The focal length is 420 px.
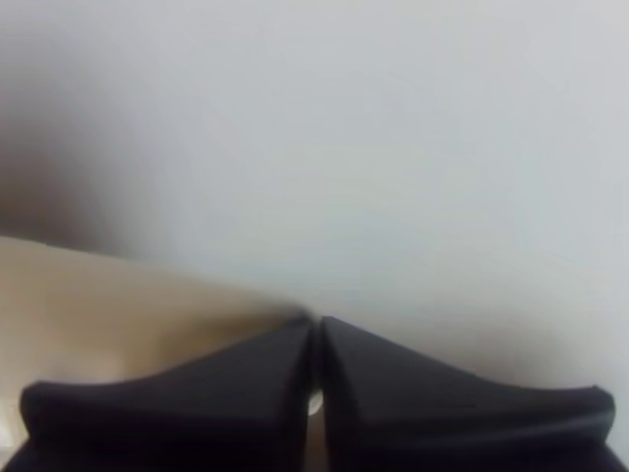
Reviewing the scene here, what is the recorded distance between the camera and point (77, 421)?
0.04m

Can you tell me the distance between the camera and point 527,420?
3.9cm

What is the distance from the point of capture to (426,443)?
3.8 cm

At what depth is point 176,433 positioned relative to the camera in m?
0.04

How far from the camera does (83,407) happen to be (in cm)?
3.8

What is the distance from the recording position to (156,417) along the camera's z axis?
0.04 m
